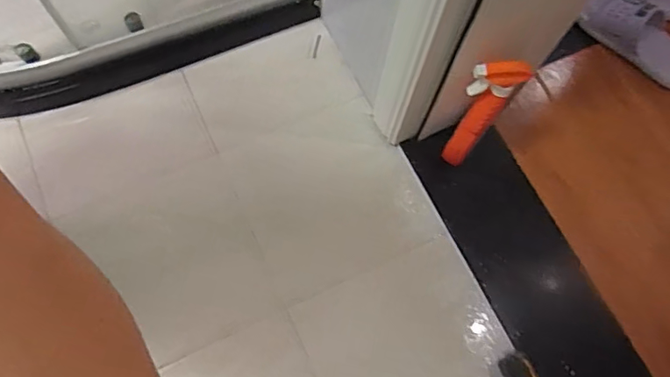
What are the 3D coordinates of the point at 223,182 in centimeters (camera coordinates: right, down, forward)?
(-20.3, -1.0, 92.6)

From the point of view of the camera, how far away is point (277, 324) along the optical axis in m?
0.810

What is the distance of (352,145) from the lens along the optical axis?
3.099 ft

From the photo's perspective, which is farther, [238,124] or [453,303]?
[238,124]

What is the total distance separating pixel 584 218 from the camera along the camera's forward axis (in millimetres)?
933

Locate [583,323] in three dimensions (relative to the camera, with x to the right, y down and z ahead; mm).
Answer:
(464, 253, 952)

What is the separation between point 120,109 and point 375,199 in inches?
19.45

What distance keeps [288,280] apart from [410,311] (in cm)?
20.8

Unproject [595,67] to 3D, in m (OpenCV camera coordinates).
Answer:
(0.529, -0.245, 1.037)

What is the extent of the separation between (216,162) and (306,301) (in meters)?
0.305

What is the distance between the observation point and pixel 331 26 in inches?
40.02

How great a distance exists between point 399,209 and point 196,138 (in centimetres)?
39.3

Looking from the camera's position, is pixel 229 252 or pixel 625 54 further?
pixel 625 54

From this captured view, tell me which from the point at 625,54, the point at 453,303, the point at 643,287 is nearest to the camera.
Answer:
the point at 453,303

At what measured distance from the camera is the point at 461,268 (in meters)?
0.851

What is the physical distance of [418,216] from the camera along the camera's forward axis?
0.897 m

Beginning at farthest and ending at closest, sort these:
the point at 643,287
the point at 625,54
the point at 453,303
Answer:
the point at 625,54, the point at 643,287, the point at 453,303

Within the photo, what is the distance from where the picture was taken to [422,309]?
0.827 metres

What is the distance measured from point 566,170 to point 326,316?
511 millimetres

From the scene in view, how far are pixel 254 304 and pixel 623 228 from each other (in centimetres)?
67.0

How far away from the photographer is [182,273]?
0.851 m

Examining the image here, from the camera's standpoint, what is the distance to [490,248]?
1.037 m

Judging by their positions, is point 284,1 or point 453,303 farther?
point 284,1
